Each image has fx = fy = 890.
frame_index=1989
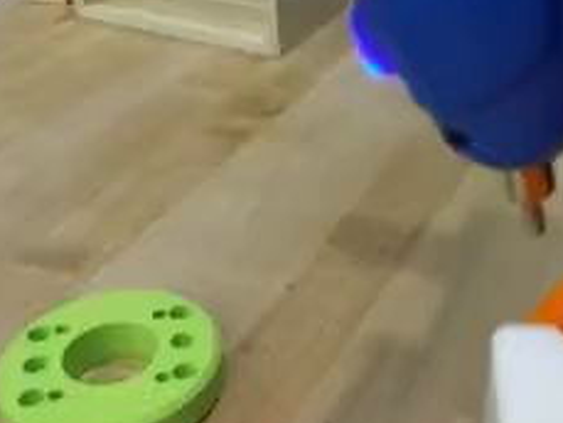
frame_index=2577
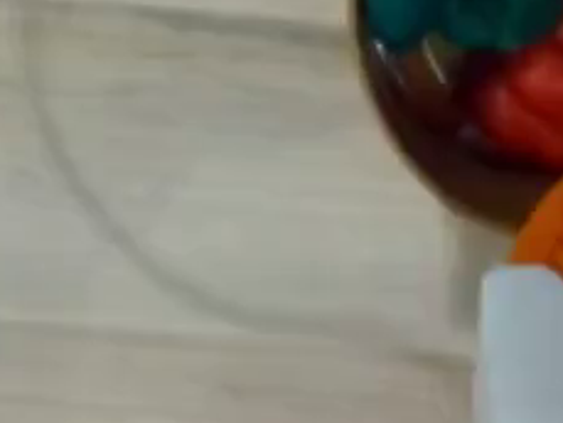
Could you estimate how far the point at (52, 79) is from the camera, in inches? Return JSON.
{"result_in": 15.5}
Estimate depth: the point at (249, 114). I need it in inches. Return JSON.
{"result_in": 15.0}
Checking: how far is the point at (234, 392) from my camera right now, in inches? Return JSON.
{"result_in": 15.4}
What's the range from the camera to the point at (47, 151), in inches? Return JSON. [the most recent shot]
{"result_in": 15.6}
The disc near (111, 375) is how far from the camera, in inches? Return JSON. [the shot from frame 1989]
{"result_in": 15.8}
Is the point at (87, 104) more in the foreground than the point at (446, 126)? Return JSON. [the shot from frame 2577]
{"result": false}
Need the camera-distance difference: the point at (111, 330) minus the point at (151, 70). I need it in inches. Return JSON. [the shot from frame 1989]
{"result_in": -10.3}
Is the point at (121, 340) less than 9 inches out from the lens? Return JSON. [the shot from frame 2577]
{"result": false}
